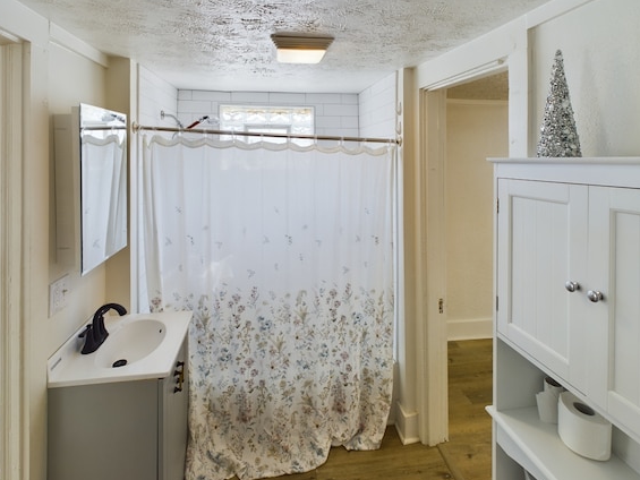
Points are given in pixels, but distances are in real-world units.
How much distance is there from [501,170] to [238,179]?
135cm

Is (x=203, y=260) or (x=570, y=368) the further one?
(x=203, y=260)

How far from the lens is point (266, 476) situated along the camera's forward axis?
2.17 metres

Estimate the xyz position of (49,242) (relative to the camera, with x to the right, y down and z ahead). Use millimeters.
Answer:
(-1053, 11, 1523)

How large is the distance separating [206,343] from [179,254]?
1.70 feet

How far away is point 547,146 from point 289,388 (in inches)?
71.8

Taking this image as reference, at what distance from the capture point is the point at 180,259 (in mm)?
2148

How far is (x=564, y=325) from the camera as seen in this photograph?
1.08 m

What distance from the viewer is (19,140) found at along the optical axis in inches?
52.9

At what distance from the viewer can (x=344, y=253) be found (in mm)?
2358

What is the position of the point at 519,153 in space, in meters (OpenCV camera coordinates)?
(0.78, -0.34, 1.57)

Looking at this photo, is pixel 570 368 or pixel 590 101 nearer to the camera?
pixel 570 368

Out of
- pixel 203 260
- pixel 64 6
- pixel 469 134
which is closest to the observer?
pixel 64 6

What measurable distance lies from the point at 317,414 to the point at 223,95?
7.96 ft

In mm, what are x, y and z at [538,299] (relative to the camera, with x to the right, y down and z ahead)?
(636, 173, 1181)

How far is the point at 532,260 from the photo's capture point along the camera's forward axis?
120cm

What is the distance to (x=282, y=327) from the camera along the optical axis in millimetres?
2293

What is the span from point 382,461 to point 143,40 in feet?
8.21

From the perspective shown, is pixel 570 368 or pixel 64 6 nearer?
pixel 570 368

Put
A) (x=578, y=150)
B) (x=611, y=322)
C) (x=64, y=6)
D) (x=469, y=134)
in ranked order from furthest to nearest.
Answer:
(x=469, y=134), (x=64, y=6), (x=578, y=150), (x=611, y=322)

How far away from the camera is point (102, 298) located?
82.8 inches

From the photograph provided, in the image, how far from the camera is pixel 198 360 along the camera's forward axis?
220 cm

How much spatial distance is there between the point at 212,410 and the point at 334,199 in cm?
138
